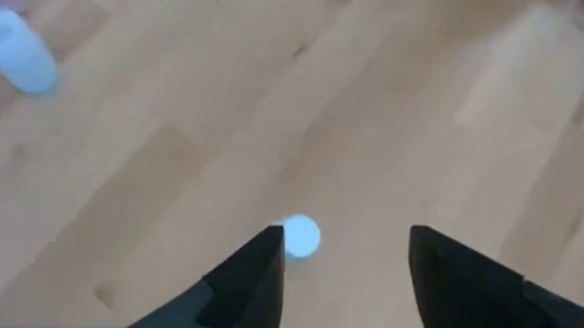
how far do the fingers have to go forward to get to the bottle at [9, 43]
18.9 cm
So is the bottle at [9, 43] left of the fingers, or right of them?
Left
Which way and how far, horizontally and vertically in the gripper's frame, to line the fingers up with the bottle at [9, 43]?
Left: 20.0 cm, up: 4.6 cm
